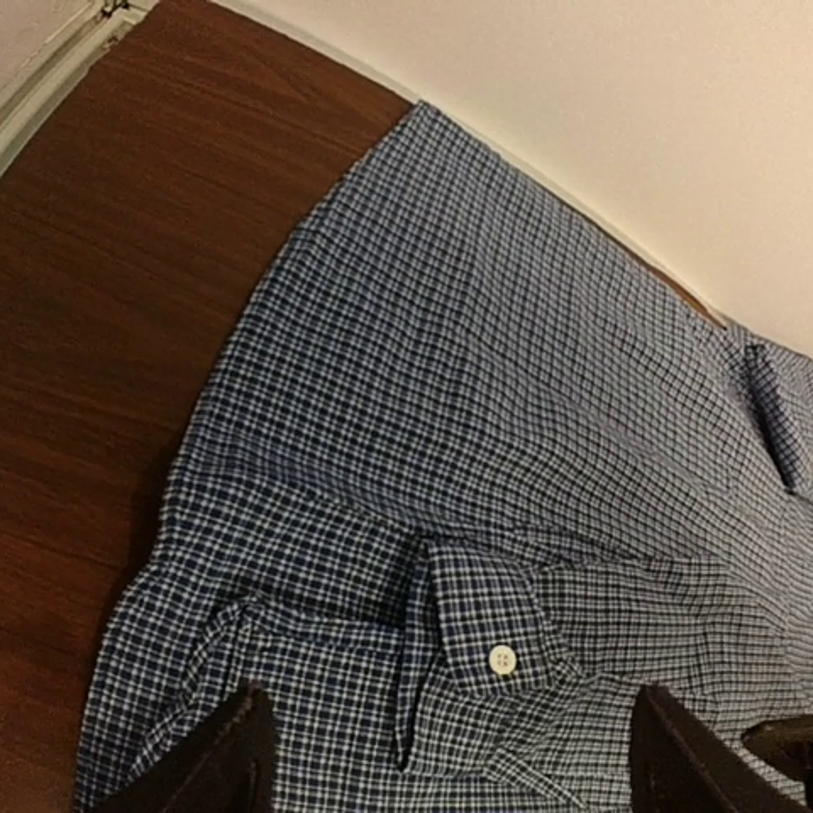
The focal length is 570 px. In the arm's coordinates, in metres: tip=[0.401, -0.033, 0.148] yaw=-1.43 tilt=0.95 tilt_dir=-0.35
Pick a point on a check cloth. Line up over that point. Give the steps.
Check cloth: pixel (471, 439)
Spot straight below the gripper: (262, 668)
Gap right in the picture ~ 0.098 m
Gap up in the picture ~ 0.112 m
Picture right, in the arm's axes = (cos(yaw), sin(yaw)) = (cos(-1.43), sin(-1.43)) = (0.140, -0.990)
Picture up, in the arm's axes = (-sin(yaw), cos(yaw)) = (0.990, 0.140)
Move = gap right * picture right + gap up * picture up = 0.098 * (0.140, -0.990) + 0.112 * (0.990, 0.140) = (0.125, -0.081) m
Goal = tip + move = (0.401, -0.033) + (0.125, -0.081) = (0.526, -0.114) m
Distance to move = sqrt(0.125**2 + (-0.081)**2) = 0.149 m
Lined up already (within 0.02 m)? 0.149 >= 0.02, so no
